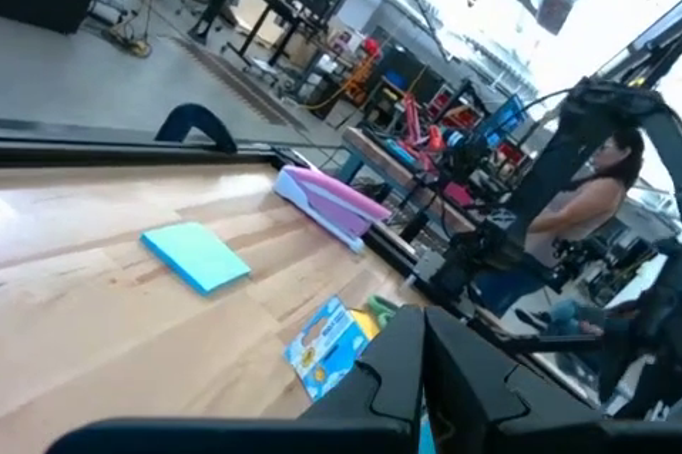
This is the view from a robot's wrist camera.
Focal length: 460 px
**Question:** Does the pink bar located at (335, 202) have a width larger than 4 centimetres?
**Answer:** yes

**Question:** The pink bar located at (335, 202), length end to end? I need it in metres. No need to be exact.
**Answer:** 0.16 metres

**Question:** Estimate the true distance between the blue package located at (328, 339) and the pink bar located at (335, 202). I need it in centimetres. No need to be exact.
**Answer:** 36 centimetres

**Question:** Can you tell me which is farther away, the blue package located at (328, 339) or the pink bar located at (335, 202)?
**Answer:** the pink bar

